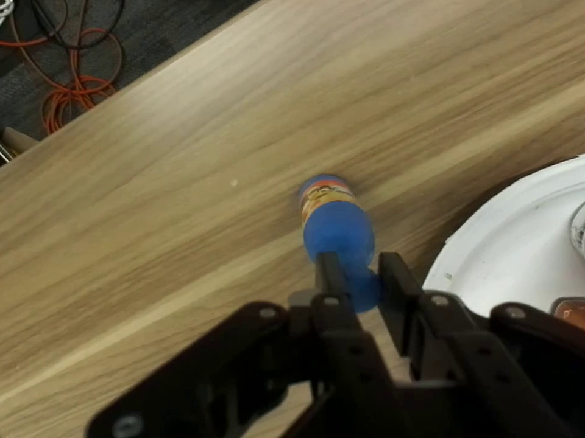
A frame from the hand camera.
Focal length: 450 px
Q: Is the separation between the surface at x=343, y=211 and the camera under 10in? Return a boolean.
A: True
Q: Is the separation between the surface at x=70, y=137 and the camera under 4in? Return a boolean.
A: False
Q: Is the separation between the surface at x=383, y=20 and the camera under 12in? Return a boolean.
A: True
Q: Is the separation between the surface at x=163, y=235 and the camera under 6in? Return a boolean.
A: False
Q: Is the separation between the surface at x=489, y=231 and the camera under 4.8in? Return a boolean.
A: False
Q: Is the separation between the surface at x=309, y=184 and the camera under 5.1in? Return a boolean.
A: False
